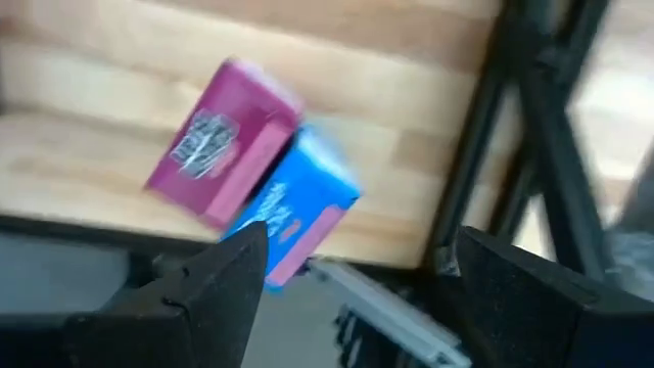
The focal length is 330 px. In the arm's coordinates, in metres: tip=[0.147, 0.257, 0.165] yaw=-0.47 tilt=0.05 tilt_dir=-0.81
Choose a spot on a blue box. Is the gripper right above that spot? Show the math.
Blue box: pixel (296, 221)
Spot straight below the gripper: (349, 177)
Gap right in the picture ≈ -0.026 m
Gap up in the picture ≈ -0.019 m
Picture right, in the arm's axes = (cos(yaw), sin(yaw)) = (cos(-0.47), sin(-0.47)) = (0.892, -0.453)
Picture up, in the arm's axes = (-sin(yaw), cos(yaw)) = (0.453, 0.892)
Move = gap right × picture right + gap up × picture up = -0.026 × (0.892, -0.453) + (-0.019) × (0.453, 0.892) = (-0.032, -0.005) m
Goal = tip + move = (0.147, 0.257) + (-0.032, -0.005) = (0.115, 0.252) m
Length of the move = √((-0.032)² + (-0.005)²) = 0.032 m
Lined up (within 0.02 m)? 0.032 ≥ 0.02, so no
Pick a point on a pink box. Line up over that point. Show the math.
Pink box: pixel (221, 143)
Spot straight below the gripper: (349, 177)
Gap right in the picture ≈ -0.059 m
Gap up in the picture ≈ 0.019 m
Picture right, in the arm's axes = (cos(yaw), sin(yaw)) = (cos(-0.47), sin(-0.47)) = (0.892, -0.453)
Picture up, in the arm's axes = (-sin(yaw), cos(yaw)) = (0.453, 0.892)
Move = gap right × picture right + gap up × picture up = -0.059 × (0.892, -0.453) + 0.019 × (0.453, 0.892) = (-0.044, 0.044) m
Goal = tip + move = (0.147, 0.257) + (-0.044, 0.044) = (0.103, 0.301) m
Length of the move = √((-0.044)² + 0.044²) = 0.062 m
Lined up to begin with (within 0.02 m)? 0.062 ≥ 0.02, so no
